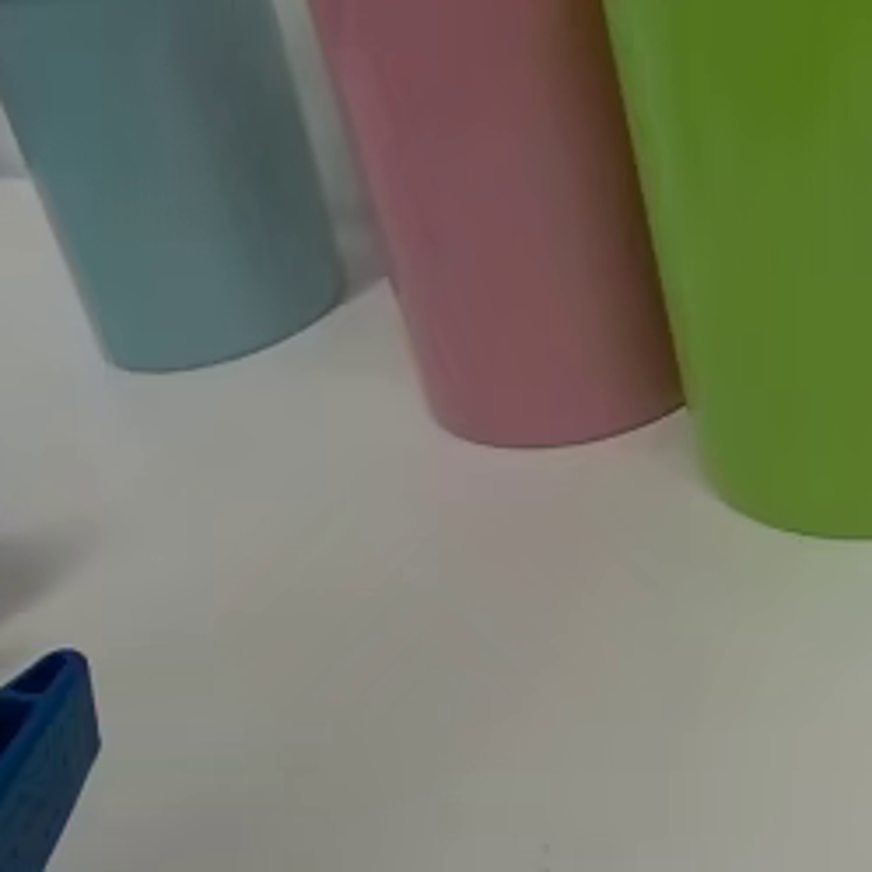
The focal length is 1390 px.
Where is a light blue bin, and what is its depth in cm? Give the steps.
Location: (159, 110)
Opposite edges: (35, 179), (295, 108)
Apparent span = √((295 − 35)² + (179 − 108)²) = 270 px
True span ≈ 13.8 cm
Distance from the camera = focal length × true span / apparent span = 1390 × 13.8 / 270 = 71.0 cm
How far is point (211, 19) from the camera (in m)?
0.678
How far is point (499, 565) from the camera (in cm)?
53.5
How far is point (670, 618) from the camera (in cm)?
48.6
